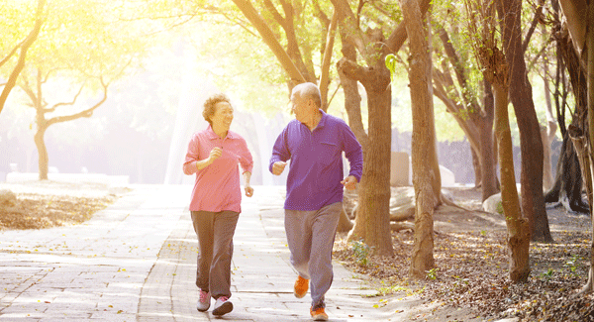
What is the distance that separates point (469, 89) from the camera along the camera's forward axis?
116 ft

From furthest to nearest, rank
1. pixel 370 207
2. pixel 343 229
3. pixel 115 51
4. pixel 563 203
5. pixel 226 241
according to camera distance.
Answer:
pixel 115 51 → pixel 563 203 → pixel 343 229 → pixel 370 207 → pixel 226 241

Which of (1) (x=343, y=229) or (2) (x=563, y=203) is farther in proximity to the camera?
(2) (x=563, y=203)

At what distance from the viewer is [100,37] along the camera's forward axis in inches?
1538

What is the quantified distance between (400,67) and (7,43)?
672 inches

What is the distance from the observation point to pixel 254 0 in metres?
29.1

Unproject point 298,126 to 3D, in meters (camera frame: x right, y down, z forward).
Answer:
(0.01, -0.30, 11.19)

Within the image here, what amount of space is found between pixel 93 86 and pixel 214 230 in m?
50.4

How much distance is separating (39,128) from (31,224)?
97.9 ft

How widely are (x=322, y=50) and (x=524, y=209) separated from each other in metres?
7.85

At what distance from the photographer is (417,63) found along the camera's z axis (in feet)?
50.3

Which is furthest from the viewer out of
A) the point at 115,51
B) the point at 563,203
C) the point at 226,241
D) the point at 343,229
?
the point at 115,51

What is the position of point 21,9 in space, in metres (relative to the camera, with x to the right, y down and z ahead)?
(-5.93, -3.26, 28.19)

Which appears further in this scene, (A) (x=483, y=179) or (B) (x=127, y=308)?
(A) (x=483, y=179)

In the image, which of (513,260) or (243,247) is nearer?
(513,260)

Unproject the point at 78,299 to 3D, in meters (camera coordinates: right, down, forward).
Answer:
(-2.00, 1.27, 11.97)

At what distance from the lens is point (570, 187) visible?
35468mm

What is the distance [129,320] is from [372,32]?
10794 millimetres

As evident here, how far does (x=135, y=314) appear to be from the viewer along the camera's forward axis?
10.9m

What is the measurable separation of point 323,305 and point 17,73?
59.4 ft

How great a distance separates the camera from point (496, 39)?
11.9 meters

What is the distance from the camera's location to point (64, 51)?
4583cm

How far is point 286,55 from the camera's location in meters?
23.3
